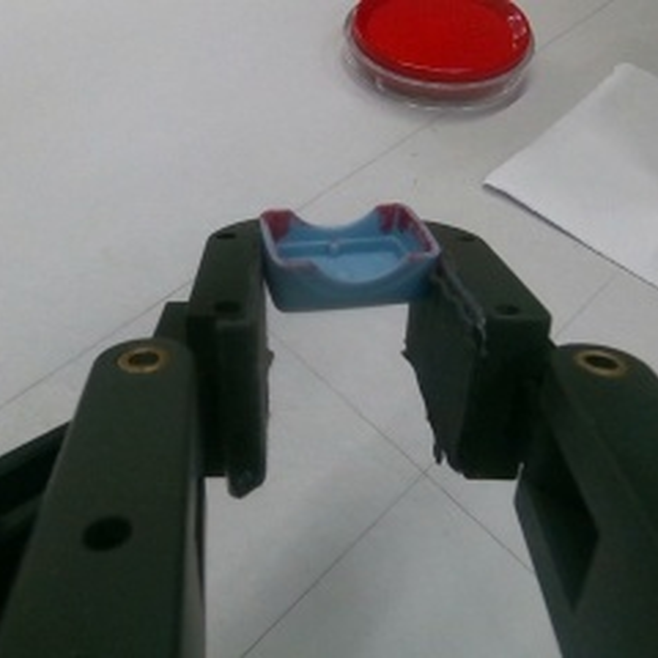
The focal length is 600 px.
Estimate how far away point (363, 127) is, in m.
0.235
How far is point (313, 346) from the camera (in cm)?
17.7
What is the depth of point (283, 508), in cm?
15.0
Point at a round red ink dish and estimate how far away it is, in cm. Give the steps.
Location: (437, 50)
Endpoints: (346, 54), (530, 54)
Size in the image = 530 - 346 = 184 px
Physical size ≈ 7.5 cm
Distance = focal length × physical size / size in the image = 600 × 7.5 / 184 = 24.5 cm
